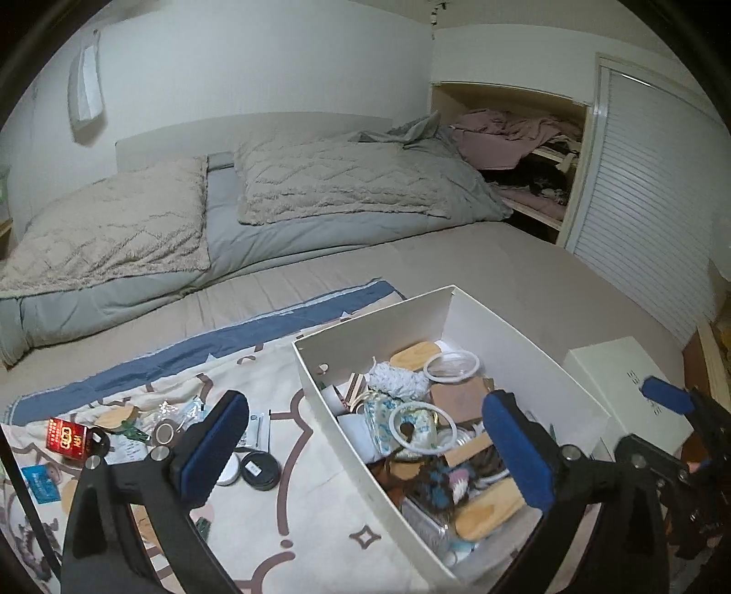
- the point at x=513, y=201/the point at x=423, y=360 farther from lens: The point at x=513, y=201.
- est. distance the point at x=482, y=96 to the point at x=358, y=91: 66 cm.
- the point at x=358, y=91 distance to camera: 93 cm.
